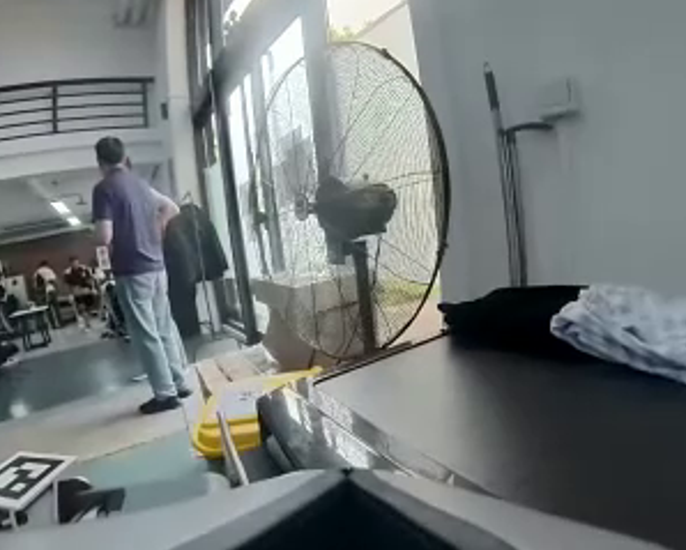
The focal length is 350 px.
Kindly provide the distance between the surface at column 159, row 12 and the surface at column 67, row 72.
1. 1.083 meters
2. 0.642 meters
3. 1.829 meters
3.
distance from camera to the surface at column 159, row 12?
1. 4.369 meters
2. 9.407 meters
1.
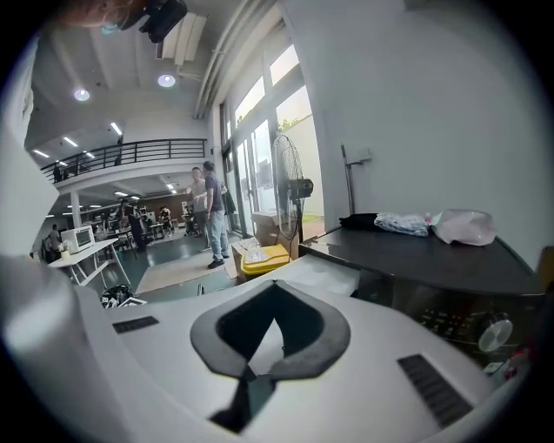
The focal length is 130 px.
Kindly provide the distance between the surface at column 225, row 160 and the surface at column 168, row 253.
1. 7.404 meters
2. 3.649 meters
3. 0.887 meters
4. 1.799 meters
2.
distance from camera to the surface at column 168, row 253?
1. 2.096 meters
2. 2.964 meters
2.
